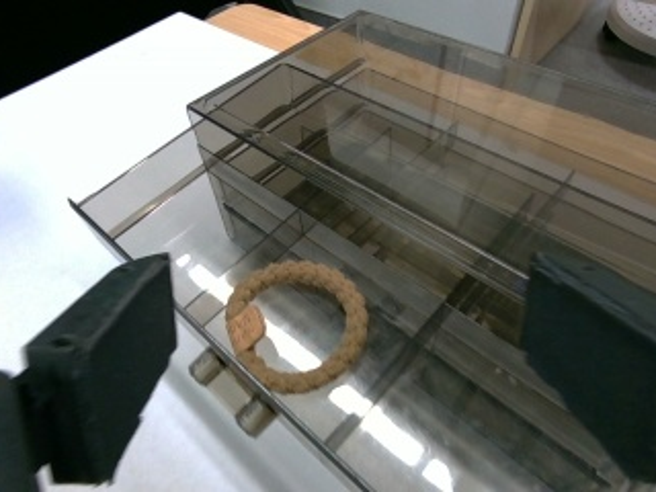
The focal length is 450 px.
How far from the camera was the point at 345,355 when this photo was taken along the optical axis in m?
0.16

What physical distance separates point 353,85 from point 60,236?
230mm

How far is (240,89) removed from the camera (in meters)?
0.23

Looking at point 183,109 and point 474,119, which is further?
point 183,109

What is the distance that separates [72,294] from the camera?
0.28 metres

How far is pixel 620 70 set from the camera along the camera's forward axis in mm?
1403

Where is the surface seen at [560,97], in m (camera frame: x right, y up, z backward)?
(0.114, 0.073, -0.223)

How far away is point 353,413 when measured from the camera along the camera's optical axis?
151 millimetres

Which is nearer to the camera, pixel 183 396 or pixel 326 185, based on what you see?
pixel 326 185

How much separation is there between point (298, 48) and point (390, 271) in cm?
14.6

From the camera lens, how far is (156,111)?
0.40m

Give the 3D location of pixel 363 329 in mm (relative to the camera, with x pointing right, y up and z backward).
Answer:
(13, -30, -163)

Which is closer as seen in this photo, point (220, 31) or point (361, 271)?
point (361, 271)

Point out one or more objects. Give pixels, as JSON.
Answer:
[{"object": "tan braided ring", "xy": [300, 326]}]

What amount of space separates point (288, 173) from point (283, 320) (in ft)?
0.21

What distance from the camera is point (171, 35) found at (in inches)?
19.50

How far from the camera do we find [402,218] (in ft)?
0.52
